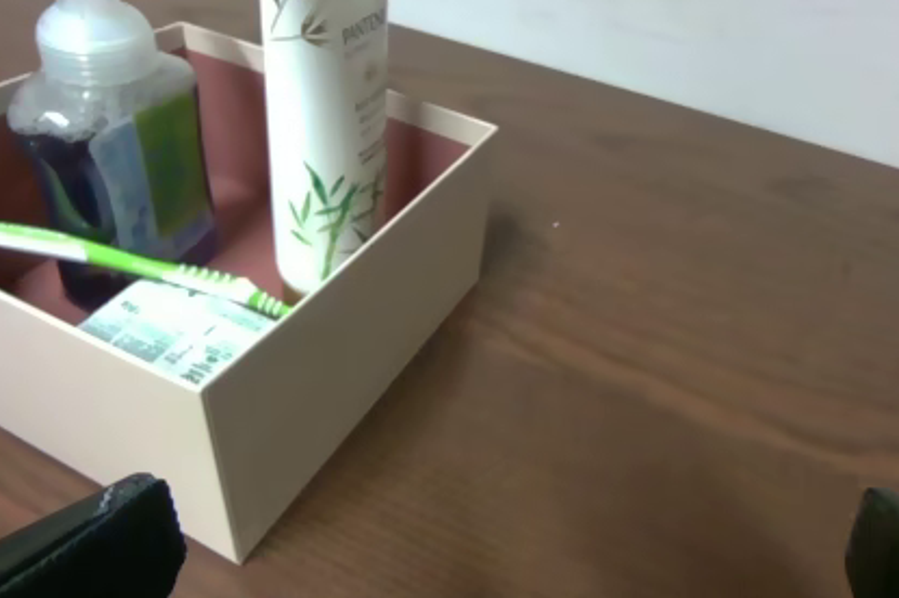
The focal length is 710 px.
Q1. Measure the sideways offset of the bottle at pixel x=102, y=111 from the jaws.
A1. left: 160 mm

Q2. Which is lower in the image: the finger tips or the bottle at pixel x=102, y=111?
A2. the finger tips

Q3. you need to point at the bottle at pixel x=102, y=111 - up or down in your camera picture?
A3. up

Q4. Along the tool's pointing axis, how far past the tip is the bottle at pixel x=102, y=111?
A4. 207 mm

